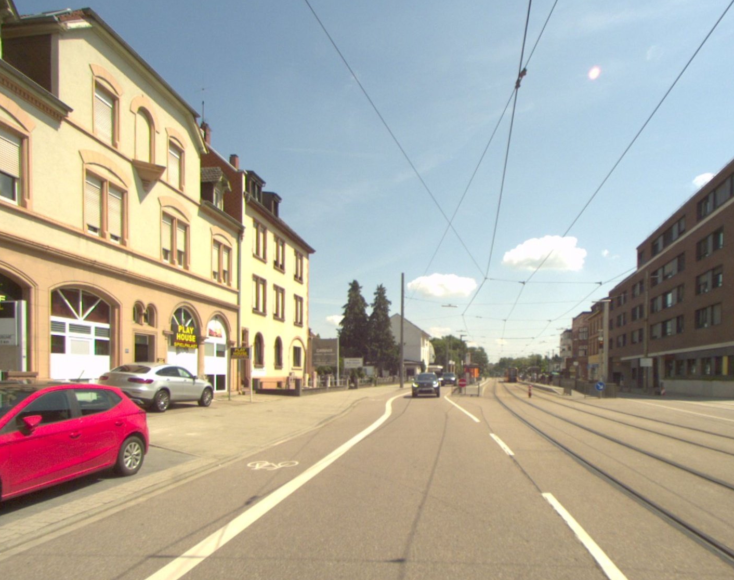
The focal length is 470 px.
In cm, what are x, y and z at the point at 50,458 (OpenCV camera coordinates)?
(-381, 204, 573)

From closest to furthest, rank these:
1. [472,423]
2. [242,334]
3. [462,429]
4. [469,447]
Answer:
[469,447] < [462,429] < [472,423] < [242,334]

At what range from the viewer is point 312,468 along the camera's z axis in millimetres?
8247

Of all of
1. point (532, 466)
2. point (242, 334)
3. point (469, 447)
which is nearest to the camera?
point (532, 466)

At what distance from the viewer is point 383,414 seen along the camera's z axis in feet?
60.7

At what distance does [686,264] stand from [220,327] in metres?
40.6

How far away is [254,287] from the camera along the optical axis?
29610mm

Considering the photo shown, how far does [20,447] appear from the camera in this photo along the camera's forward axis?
5325 mm

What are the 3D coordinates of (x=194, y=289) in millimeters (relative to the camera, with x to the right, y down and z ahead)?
(-7865, 121, 22878)

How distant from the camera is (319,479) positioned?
7362 millimetres

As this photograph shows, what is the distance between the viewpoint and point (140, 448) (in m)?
7.45

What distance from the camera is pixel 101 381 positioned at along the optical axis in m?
14.9

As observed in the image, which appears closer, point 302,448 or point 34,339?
point 302,448

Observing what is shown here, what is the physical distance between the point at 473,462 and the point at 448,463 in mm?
472

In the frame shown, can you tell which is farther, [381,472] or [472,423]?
[472,423]

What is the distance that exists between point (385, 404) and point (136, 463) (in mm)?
18578

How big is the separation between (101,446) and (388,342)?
6819cm

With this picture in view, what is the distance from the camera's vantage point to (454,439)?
1077 cm

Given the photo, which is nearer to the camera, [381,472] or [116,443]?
[116,443]

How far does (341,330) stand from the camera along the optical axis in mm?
77652

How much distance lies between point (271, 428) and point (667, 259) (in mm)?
48110

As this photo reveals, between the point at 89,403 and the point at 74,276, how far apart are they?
36.2 ft

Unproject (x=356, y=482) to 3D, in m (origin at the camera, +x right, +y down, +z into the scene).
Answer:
(-0.16, 2.99, 7.02)
